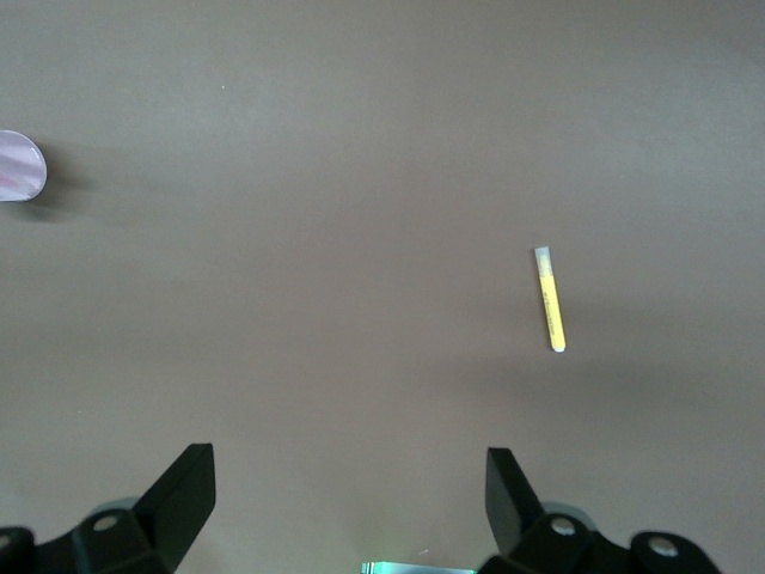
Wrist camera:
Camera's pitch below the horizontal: 77°
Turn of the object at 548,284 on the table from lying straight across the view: 75°
